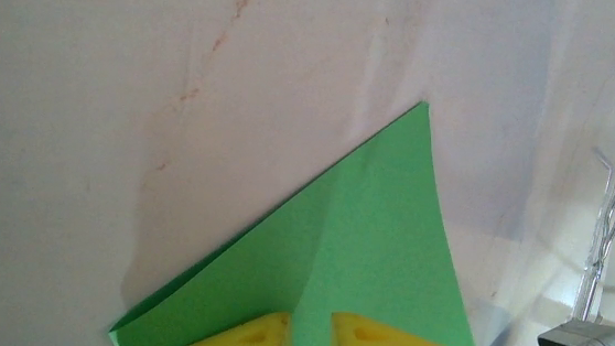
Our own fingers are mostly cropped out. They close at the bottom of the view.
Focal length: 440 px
TCP aim correction toward the sheet at (378, 229) (m; use signs: + is left and down) ... [-0.019, -0.007]
